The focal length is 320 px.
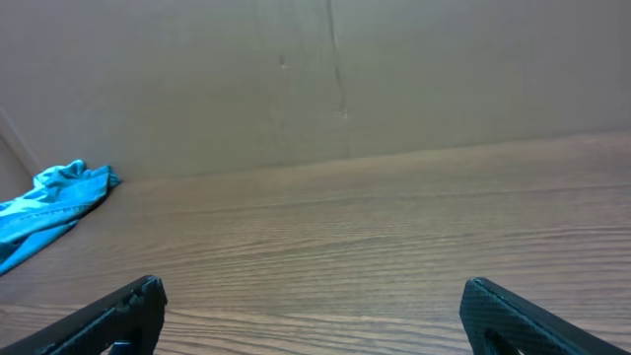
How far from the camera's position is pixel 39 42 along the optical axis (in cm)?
66.9

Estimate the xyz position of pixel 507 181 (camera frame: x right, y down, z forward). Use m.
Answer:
(0.276, 0.008, 0.451)

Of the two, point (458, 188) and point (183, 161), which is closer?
point (458, 188)

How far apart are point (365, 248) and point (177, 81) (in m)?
0.51

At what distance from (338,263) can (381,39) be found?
380mm

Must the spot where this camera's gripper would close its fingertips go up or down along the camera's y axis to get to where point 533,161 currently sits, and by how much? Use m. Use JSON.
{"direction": "up", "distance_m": 0.058}

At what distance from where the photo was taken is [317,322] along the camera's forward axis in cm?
30.8

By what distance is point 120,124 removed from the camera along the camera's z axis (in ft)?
2.36

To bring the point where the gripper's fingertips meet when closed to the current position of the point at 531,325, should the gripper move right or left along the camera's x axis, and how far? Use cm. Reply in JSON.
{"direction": "right", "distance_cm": 4.6}

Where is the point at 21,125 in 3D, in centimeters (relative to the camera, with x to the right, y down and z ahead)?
(-72.1, -12.5, 78.3)

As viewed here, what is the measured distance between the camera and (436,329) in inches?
10.83

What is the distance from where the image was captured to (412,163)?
1.856 ft

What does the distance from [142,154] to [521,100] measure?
0.78 m

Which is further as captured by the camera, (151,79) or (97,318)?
(151,79)

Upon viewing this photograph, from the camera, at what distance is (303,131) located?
638mm

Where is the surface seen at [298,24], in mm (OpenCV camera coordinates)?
(-25, -264, 553)

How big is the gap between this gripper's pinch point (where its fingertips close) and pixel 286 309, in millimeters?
258

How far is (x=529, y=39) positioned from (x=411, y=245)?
15.24 inches

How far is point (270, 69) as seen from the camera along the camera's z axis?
59.6 centimetres

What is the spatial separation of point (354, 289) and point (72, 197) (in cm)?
65.9

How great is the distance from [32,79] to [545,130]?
105.6cm

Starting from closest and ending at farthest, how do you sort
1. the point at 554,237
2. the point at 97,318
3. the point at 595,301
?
the point at 97,318 → the point at 595,301 → the point at 554,237

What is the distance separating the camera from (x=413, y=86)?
55.9 cm

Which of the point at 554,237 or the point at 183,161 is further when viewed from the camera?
the point at 183,161

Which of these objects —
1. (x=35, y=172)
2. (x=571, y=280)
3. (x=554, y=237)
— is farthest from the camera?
(x=35, y=172)

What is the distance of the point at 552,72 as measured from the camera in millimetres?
507

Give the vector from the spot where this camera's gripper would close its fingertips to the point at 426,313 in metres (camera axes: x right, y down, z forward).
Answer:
(0.105, 0.091, 0.197)
